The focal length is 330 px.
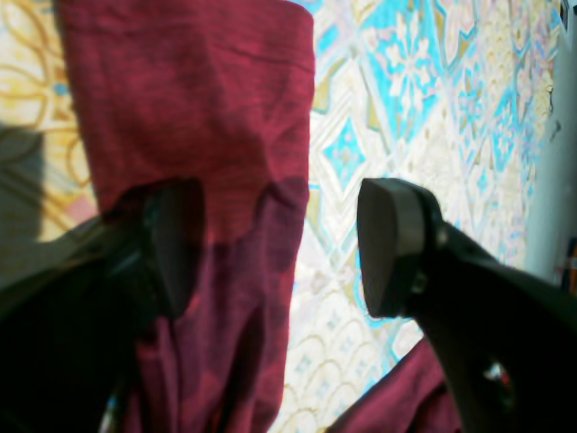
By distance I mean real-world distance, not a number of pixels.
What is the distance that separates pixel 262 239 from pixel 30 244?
7.8 centimetres

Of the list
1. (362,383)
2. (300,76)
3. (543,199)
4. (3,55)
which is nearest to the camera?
(3,55)

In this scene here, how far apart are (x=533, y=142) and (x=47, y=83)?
1.871 ft

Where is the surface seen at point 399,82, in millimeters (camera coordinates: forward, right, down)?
(197, 67, -81)

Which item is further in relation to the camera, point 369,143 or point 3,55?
point 369,143

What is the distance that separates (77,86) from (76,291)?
57 millimetres

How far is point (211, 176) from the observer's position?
12.0cm

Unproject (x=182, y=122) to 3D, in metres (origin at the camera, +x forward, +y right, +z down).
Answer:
(0.108, -0.035, -0.031)

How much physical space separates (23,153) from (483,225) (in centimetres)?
40.2

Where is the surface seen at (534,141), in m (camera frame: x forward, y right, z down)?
(0.471, 0.359, -0.110)

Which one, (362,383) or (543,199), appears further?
(543,199)

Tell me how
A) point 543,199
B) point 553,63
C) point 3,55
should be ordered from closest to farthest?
1. point 3,55
2. point 553,63
3. point 543,199

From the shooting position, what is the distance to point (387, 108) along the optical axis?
0.630 feet

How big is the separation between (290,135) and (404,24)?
11.5cm

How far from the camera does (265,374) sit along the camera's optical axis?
14.9 cm

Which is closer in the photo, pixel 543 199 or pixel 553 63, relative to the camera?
pixel 553 63

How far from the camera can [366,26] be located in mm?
168

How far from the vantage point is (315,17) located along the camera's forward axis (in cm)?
14.4

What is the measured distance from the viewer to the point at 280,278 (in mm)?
148

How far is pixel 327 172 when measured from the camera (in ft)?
0.54

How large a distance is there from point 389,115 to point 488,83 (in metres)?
0.18

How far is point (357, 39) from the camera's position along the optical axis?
0.17 metres

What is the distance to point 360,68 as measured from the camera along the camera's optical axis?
0.17m
